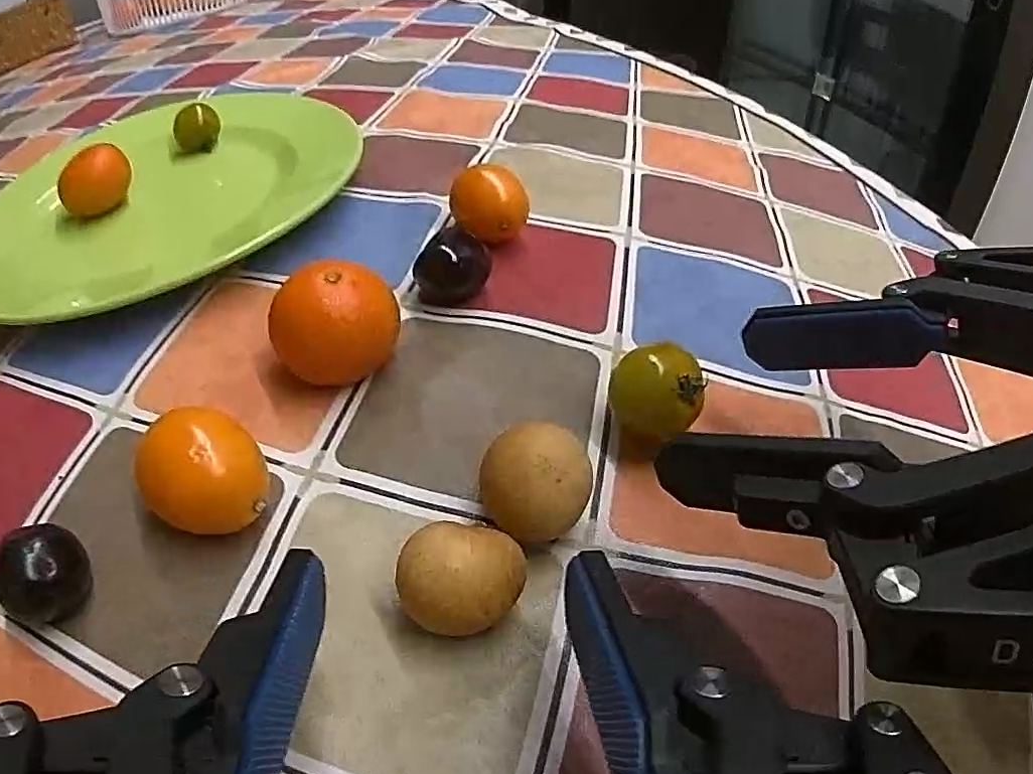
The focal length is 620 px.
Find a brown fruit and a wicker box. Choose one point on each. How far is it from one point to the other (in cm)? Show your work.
Brown fruit: pixel (532, 470), depth: about 14.4 cm
Wicker box: pixel (23, 34), depth: about 64.5 cm
Difference in the image plane: about 87.4 cm
Depth difference = 64.5 - 14.4 = 50.1 cm
Straight-line distance = sqrt(difference in the image plane^2 + depth difference^2) = sqrt(87.4^2 + 50.1^2) = 100.7 cm
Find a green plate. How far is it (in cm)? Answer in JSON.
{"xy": [28, 261], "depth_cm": 24.6}
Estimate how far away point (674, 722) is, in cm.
6.9
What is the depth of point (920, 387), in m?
0.193
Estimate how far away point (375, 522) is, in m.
0.160
